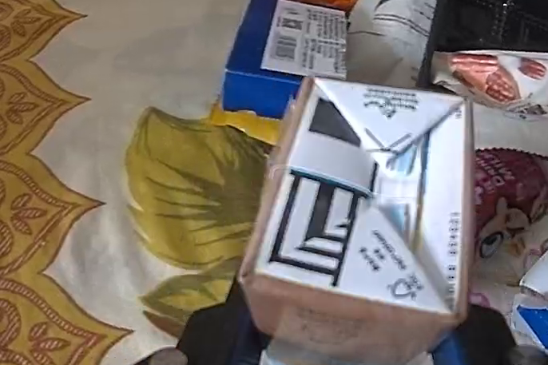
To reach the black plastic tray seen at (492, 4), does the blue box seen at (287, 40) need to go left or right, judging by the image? right
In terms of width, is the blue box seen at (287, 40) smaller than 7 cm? yes
